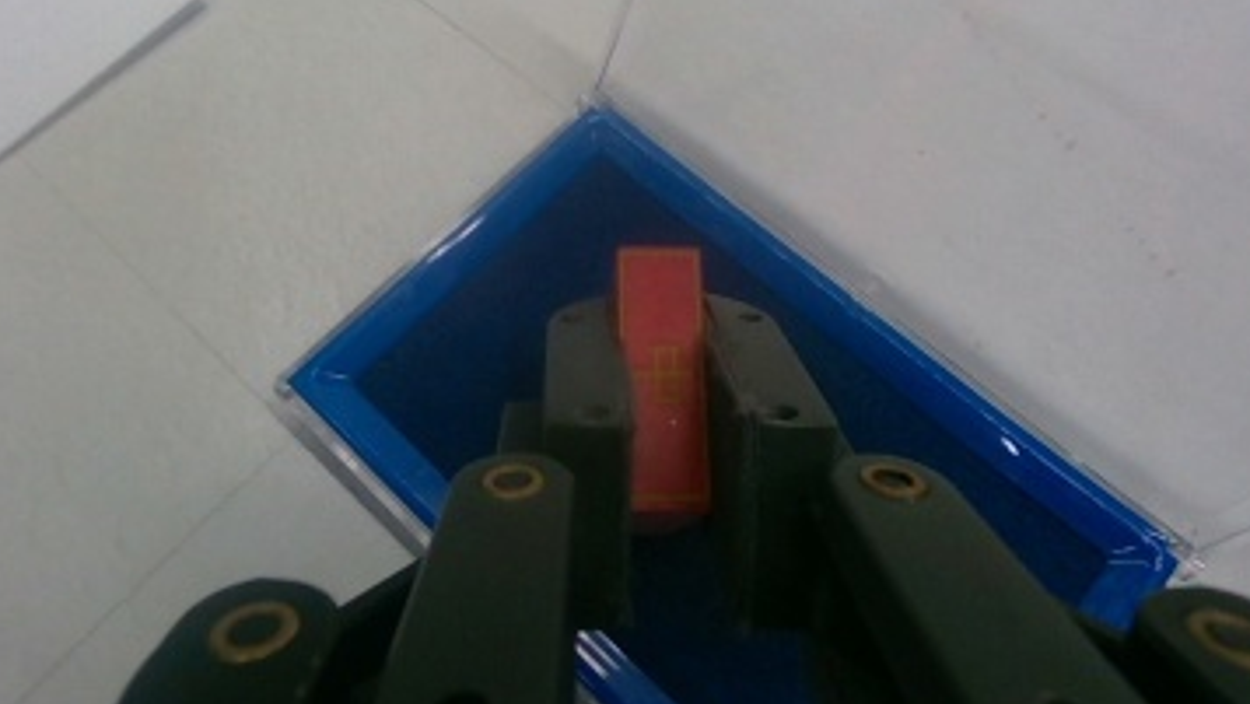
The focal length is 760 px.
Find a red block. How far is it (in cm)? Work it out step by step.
Location: (663, 327)
Opposite edges: (657, 249), (667, 525)
Apparent span = √((667 - 657)² + (525 - 249)²) = 276 px
Real span ≈ 3.7 cm
Depth = focal length · real span / apparent span = 760 · 3.7 / 276 = 10.2 cm
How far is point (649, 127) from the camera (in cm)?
17.4
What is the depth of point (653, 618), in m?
0.12
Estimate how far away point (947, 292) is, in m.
0.16
